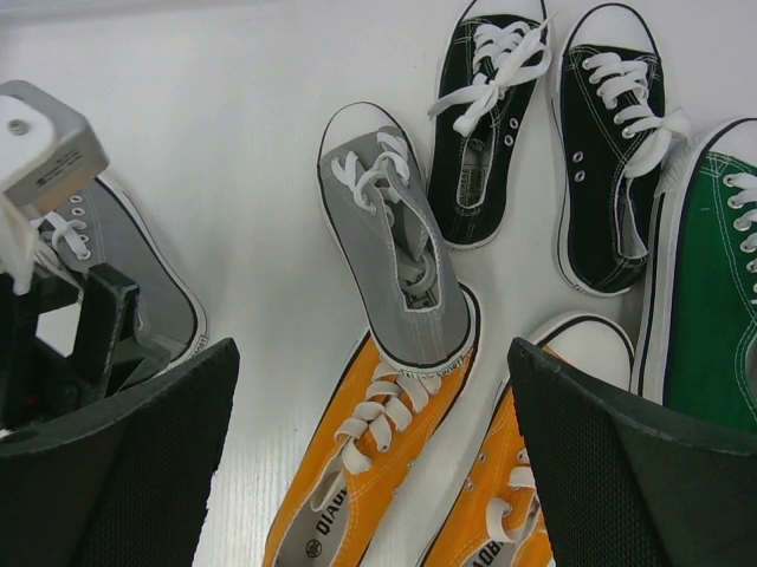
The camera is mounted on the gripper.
Question: If a pointer landed on the green sneaker when it was meant for the grey shoe seen at 385,229, which direction would correct it, right or left?
Answer: left

Question: Were the green sneaker dragged directly toward the gripper, would it drift left or right in this view?
Answer: left

